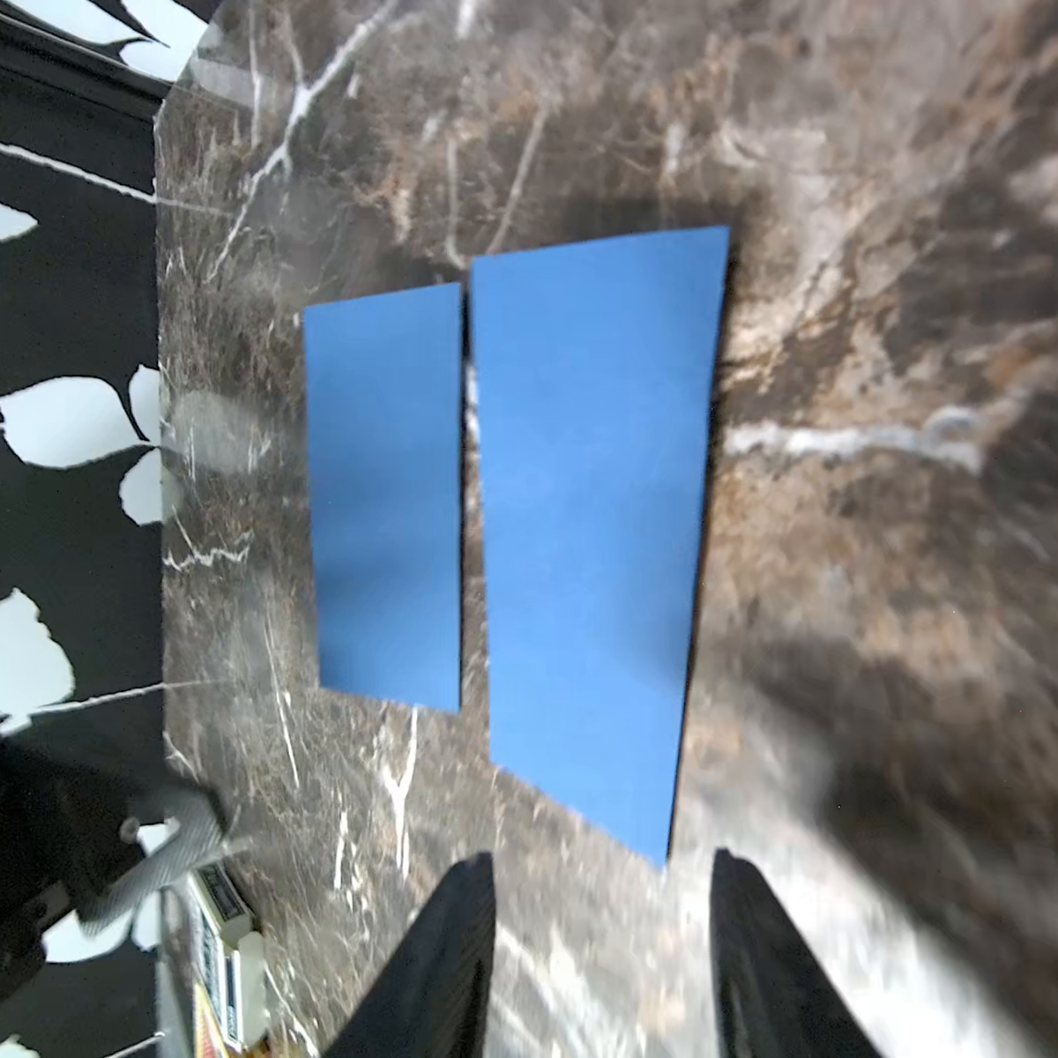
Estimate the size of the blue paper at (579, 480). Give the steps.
True span ~ 12.4 cm
Edge pixels: (551, 796), (602, 241)
Span in the image = sqrt((602 - 551)**2 + (796 - 241)**2) = 557 px
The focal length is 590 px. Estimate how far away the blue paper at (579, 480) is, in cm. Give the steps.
Distance from the camera = focal length * true span / span in the image = 590 * 12.4 / 557 = 13.1 cm
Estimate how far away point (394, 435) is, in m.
0.182
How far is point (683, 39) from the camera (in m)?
0.116
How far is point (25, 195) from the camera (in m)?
0.483
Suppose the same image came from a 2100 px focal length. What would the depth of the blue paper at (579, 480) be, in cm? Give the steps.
Distance from the camera = focal length * true span / span in the image = 2100 * 12.4 / 557 = 46.8 cm
